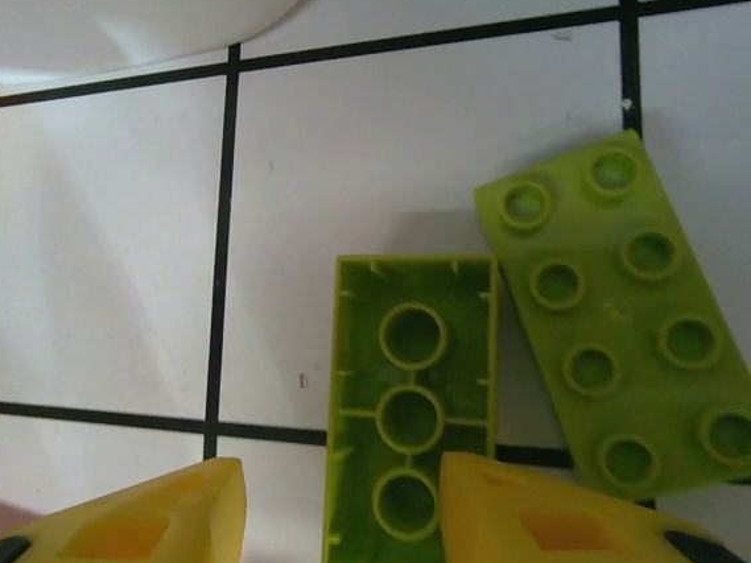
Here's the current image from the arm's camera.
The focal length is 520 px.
Determine if the end effector, advanced 2 cm along its pointing direction, would still be short of the lime green lego at [643, 368]. Return a boolean.
Answer: false
What would it take, sideways and vertically, for the arm to point at the lime green lego at [643, 368] (cm)?
Answer: right by 5.3 cm and up by 2.0 cm
